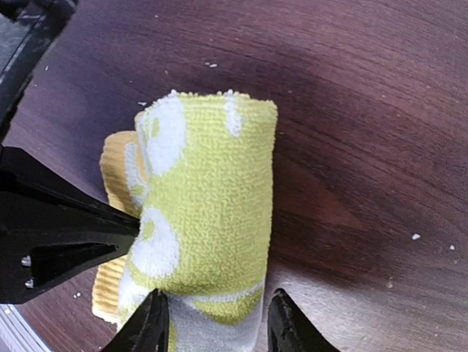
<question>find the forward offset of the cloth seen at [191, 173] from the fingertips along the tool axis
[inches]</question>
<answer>0.2 in more.</answer>
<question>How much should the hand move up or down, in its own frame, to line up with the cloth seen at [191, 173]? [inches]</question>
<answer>Go 2.0 in up.</answer>
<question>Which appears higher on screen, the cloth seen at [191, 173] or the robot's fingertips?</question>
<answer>In the image, the cloth seen at [191, 173] appears higher than the robot's fingertips.</answer>
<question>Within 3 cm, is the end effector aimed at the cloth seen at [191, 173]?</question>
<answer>No</answer>
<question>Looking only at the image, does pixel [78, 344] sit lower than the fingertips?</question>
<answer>Yes.</answer>
